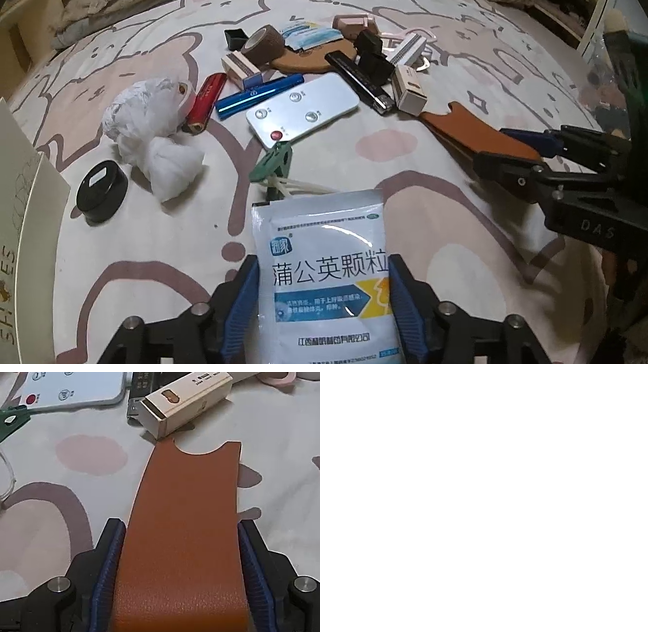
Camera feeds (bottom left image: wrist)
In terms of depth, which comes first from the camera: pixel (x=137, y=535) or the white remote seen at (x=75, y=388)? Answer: Pixel (x=137, y=535) is nearer the lens.
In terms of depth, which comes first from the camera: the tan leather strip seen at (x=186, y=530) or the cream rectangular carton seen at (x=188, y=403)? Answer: The tan leather strip is nearer the lens.
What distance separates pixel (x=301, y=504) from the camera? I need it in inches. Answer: I'd say 5.6 in.
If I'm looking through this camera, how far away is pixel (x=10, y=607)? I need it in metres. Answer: The depth is 0.078 m.
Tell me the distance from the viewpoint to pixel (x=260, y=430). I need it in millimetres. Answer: Estimated at 169 mm.
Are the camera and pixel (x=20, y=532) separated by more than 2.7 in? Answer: yes
